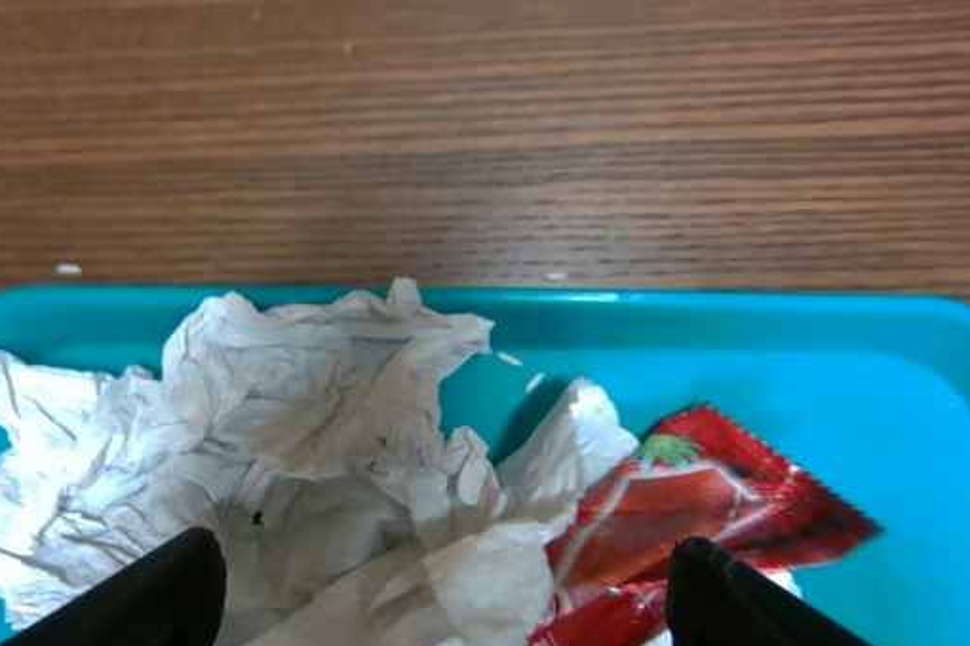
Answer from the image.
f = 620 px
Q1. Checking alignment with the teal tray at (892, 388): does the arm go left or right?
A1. Right.

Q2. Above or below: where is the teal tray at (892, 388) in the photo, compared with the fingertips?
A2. Above.

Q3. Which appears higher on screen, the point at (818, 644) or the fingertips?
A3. The fingertips.

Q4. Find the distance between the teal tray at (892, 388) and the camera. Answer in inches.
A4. About 6.4 in.

